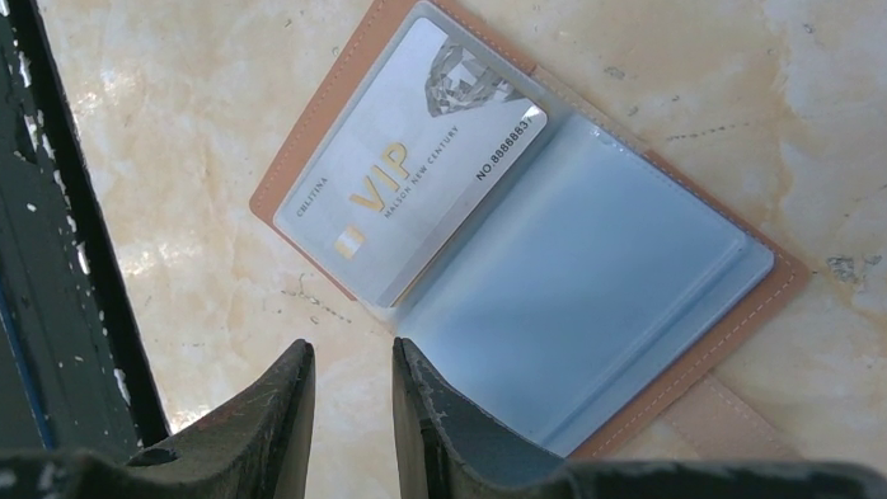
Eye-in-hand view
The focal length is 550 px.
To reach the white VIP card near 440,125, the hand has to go right.
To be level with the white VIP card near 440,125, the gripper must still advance 3 in.
